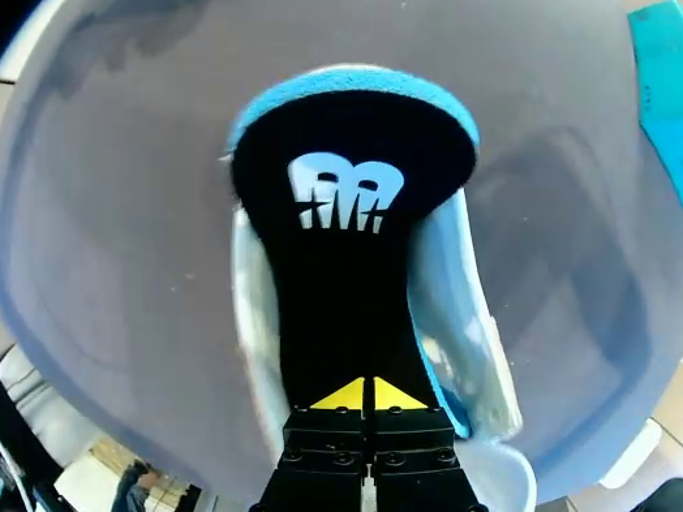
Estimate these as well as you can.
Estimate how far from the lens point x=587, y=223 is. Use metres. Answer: 0.171 metres
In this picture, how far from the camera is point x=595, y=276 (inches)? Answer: 7.1 inches
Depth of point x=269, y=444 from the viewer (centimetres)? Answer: 20.3 centimetres
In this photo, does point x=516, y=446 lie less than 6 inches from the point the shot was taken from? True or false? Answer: false
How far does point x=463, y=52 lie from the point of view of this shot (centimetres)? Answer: 14.8 centimetres
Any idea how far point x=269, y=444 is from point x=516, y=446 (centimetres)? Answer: 28.2 centimetres
